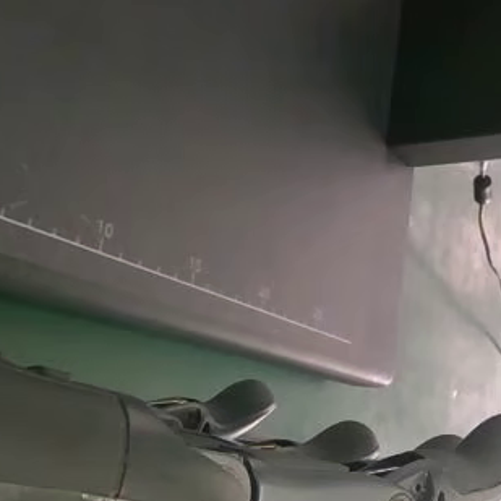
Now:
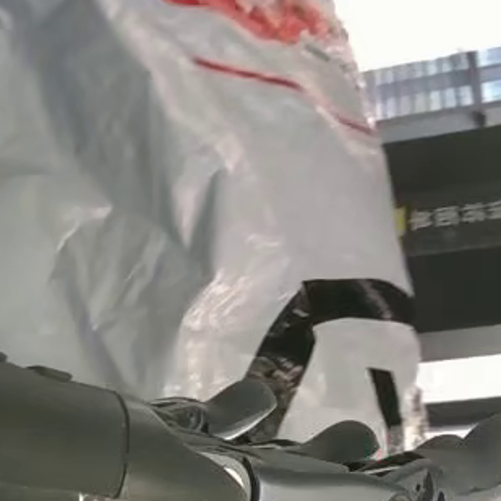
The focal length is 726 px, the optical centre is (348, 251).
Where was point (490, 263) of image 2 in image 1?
out of view
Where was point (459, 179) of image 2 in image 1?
out of view
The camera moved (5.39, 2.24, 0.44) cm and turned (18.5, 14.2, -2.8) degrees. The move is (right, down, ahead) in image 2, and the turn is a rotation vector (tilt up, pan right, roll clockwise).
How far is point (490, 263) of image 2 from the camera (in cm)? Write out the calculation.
In image 1: out of view, so can't triangulate
Depth by eye ~ 41.0 cm
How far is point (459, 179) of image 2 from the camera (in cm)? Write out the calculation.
In image 1: out of view, so can't triangulate
Depth by eye ~ 44.6 cm
